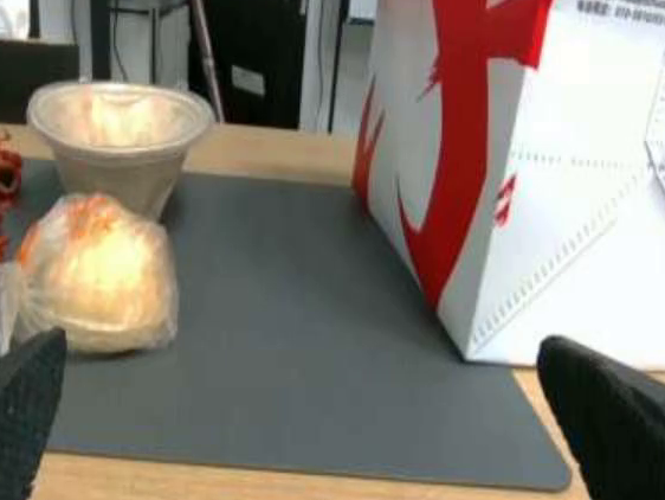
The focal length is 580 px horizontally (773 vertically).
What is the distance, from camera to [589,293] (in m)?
0.355

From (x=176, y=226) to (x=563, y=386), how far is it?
405 millimetres

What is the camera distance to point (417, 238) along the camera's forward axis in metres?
0.414

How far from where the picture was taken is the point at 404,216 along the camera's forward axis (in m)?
0.434

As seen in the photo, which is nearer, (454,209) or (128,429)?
(128,429)

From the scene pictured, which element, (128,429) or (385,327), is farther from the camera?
(385,327)

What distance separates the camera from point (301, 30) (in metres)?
2.655

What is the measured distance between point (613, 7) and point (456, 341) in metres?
0.153

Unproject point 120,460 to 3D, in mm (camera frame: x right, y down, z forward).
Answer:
(-94, 70, 240)

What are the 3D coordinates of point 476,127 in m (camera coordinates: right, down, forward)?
(0.080, -0.051, 0.349)

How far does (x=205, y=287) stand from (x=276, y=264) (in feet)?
0.215

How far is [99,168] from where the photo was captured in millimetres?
392

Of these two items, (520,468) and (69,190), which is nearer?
(520,468)

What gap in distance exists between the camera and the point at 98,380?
0.285 metres

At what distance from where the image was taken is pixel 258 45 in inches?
106.89

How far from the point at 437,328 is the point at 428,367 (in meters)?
0.047

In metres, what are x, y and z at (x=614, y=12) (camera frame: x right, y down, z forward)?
(0.140, -0.088, 0.320)

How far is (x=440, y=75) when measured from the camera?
0.388 metres

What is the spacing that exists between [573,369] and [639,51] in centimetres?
26.1

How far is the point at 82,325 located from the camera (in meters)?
0.285

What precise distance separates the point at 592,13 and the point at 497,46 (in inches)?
1.76
